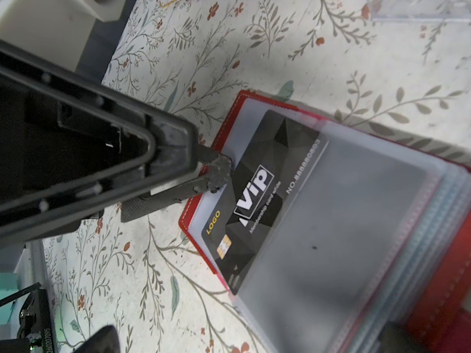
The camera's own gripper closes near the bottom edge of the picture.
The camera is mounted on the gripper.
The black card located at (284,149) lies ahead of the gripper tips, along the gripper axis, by 6.3 cm.
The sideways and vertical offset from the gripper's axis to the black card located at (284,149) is 1.3 cm to the right and 4.6 cm up.
